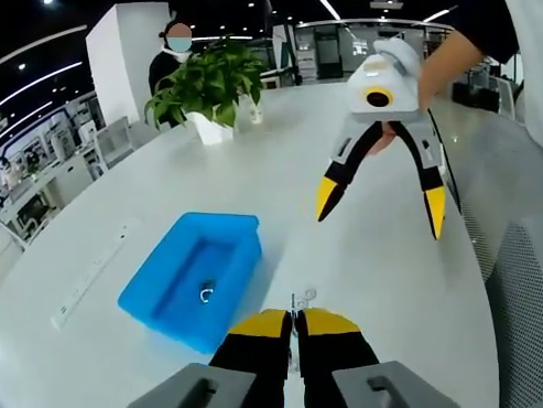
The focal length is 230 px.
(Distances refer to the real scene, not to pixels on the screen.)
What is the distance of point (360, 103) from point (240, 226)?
0.20 m

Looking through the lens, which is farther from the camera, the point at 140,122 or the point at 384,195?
the point at 140,122

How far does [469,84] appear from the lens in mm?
3089

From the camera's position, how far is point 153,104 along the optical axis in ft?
1.96

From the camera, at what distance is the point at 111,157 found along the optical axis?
6.596 feet

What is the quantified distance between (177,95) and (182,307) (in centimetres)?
57.8

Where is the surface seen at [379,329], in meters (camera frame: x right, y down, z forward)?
(0.100, 0.120, 0.180)

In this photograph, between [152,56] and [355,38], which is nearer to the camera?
[152,56]

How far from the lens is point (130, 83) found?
2.27m

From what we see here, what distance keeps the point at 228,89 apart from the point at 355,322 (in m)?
0.62

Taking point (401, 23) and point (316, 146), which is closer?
point (316, 146)

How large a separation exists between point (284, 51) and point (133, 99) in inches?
79.39

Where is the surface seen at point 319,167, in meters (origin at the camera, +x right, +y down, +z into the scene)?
(0.099, -0.076, 0.465)

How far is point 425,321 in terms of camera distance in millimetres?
169

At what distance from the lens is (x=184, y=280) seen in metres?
0.28

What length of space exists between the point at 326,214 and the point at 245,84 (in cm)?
51.1

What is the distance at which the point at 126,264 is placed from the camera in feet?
1.09

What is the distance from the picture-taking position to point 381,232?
283 mm

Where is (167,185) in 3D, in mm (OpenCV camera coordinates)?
(-261, -45, 544)

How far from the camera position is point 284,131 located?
696 millimetres

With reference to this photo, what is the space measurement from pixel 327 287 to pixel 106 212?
1.910ft

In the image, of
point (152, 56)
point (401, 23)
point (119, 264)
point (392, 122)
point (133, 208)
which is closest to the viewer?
point (392, 122)

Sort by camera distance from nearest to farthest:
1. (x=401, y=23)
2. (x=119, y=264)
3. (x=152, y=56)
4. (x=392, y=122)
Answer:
1. (x=392, y=122)
2. (x=119, y=264)
3. (x=152, y=56)
4. (x=401, y=23)
